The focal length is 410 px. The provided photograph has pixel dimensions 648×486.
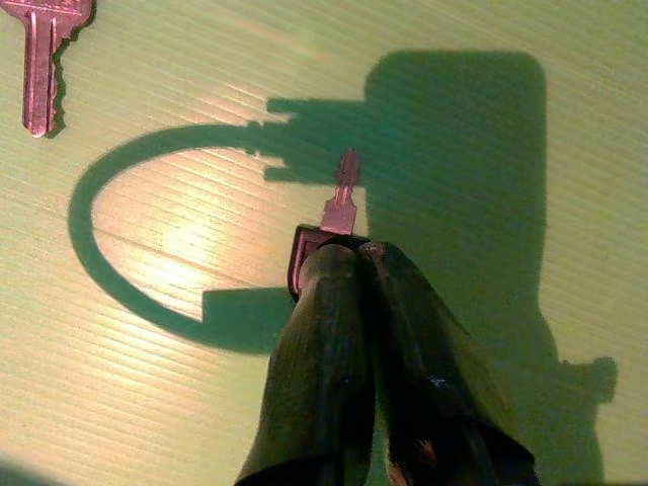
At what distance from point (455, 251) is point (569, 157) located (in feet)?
0.144

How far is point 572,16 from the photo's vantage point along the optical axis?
115 mm

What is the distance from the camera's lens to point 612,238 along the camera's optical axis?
0.126 meters

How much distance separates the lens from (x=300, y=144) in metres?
0.116

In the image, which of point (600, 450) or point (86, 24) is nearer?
point (86, 24)

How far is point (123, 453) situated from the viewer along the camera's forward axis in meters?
0.129

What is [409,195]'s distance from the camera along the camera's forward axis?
11.9 centimetres

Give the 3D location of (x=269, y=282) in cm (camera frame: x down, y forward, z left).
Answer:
(1.3, 12.1, 1.6)

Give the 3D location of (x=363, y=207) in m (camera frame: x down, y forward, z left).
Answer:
(-0.009, 0.118, -0.011)

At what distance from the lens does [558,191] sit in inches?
4.82

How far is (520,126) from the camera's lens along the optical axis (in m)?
0.119

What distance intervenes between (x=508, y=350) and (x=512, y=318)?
0.010m

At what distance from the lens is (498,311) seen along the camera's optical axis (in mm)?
126

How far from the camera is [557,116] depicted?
119 mm

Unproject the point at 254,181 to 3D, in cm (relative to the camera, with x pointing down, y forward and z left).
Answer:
(-1.6, 11.6, 2.0)

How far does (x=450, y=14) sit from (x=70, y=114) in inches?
4.23

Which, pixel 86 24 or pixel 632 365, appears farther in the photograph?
pixel 632 365

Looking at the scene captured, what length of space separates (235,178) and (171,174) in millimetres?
18

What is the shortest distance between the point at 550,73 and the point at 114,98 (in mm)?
122

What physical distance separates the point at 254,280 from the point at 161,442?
0.061 metres
